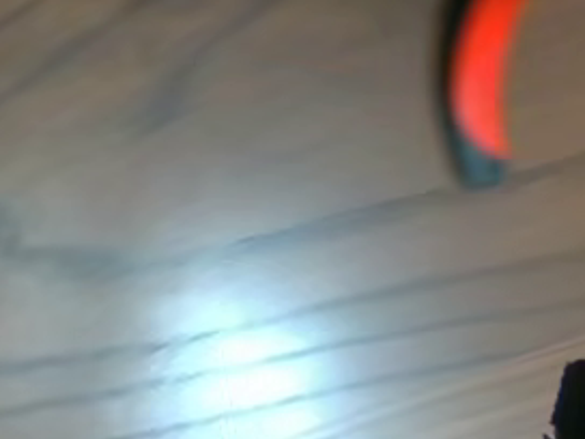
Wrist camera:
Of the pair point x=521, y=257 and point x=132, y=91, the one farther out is point x=521, y=257.
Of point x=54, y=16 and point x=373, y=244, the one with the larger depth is point x=373, y=244.
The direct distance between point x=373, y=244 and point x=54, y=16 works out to 97 millimetres.
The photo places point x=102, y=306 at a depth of 184 millimetres.
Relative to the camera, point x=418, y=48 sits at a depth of 164 millimetres.
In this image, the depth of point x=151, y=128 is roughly 166 millimetres.
